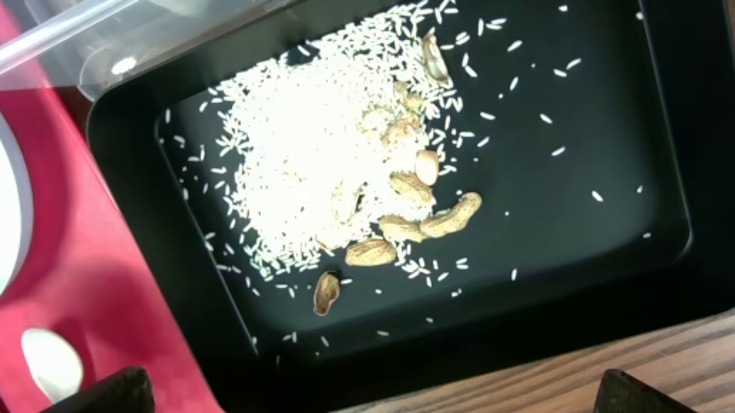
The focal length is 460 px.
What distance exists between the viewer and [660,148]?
0.22 m

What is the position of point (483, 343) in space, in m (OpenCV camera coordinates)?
(0.061, 0.072, 0.238)

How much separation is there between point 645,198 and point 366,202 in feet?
0.46

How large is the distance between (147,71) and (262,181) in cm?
7.5

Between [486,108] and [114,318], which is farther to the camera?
[114,318]

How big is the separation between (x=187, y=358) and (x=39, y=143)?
15.0 cm

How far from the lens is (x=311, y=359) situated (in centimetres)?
27.1

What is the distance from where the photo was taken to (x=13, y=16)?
0.24 metres

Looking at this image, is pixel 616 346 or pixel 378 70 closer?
pixel 378 70

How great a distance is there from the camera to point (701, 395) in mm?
248

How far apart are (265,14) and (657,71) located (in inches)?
6.98

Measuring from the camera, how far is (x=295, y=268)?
0.846ft

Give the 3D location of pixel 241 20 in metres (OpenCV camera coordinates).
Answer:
(-0.052, -0.077, 0.194)

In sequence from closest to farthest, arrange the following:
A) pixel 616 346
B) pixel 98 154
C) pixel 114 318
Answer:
pixel 98 154, pixel 616 346, pixel 114 318

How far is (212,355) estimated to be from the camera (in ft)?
0.81

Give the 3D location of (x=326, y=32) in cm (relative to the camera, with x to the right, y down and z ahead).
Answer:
(-1.9, -8.4, 22.5)

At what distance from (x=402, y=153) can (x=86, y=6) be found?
0.14 m

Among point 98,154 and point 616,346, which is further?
point 616,346

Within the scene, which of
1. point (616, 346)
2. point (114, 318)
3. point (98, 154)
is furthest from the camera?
point (114, 318)

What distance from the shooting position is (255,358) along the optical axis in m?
0.27

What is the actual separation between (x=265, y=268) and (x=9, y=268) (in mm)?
147

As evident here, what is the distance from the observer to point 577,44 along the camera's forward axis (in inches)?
8.42

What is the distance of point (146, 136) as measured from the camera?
245 millimetres
